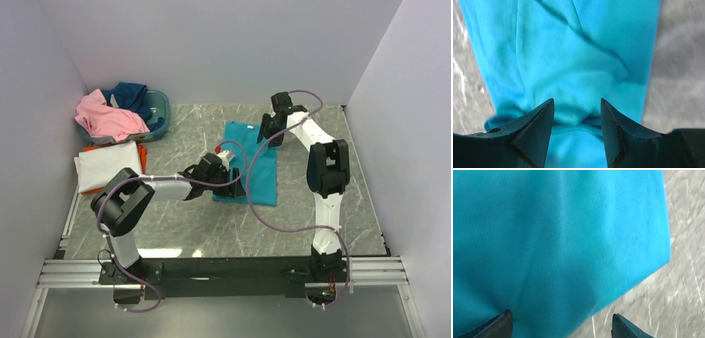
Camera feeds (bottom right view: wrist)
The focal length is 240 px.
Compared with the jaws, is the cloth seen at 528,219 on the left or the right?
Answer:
left
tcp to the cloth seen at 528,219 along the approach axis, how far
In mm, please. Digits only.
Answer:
39
